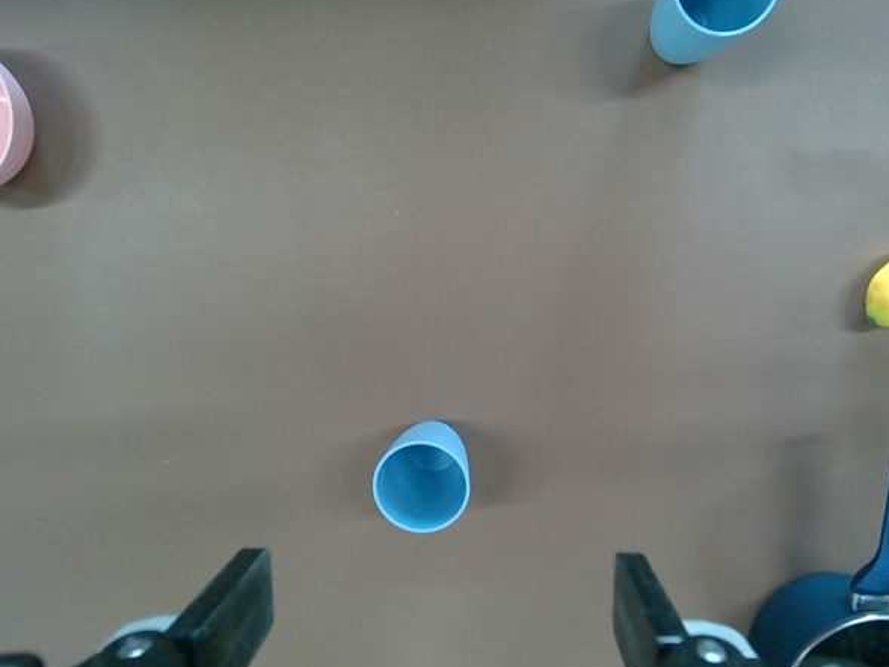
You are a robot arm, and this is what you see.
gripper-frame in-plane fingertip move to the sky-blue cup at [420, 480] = 0.048 meters to the left, then 0.103 meters down
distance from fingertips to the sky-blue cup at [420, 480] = 0.391 meters
